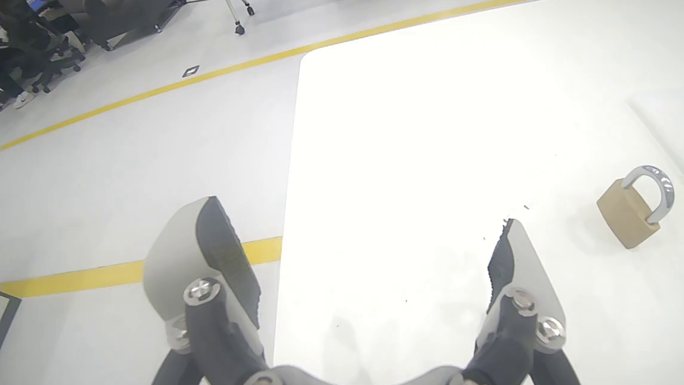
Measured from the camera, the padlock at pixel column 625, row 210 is twenty-one centimetres away.
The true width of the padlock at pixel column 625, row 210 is four centimetres.
